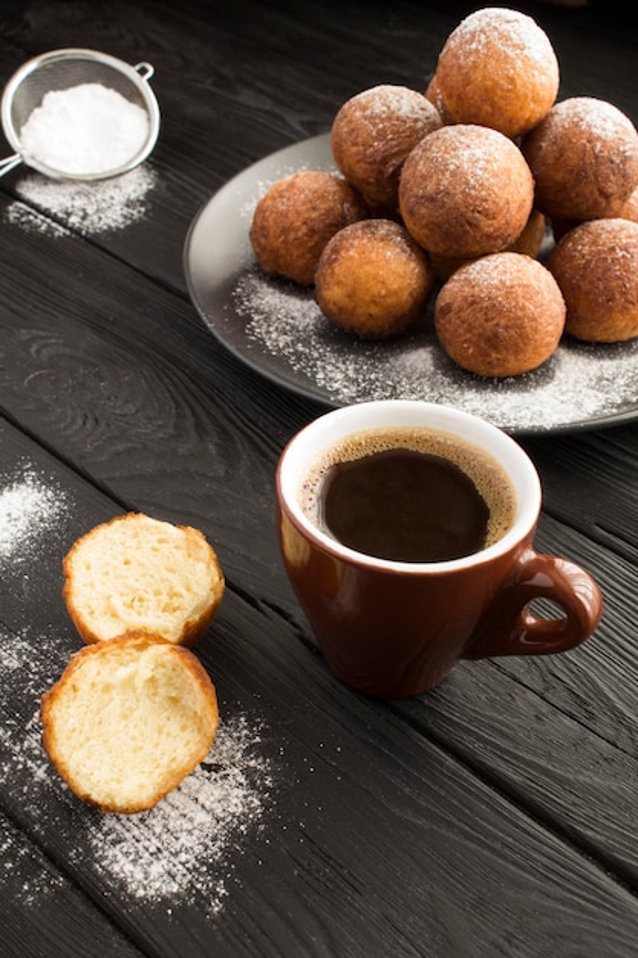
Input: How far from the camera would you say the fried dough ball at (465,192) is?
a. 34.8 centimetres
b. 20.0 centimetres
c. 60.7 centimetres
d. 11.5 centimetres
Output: c.
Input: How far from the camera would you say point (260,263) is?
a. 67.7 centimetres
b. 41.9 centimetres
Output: a.
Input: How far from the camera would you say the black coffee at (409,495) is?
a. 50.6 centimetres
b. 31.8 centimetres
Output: a.
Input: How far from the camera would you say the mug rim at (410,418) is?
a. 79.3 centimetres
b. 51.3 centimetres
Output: b.
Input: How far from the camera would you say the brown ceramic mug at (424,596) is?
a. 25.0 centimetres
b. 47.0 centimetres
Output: b.
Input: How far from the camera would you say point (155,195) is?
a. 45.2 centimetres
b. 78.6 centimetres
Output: b.
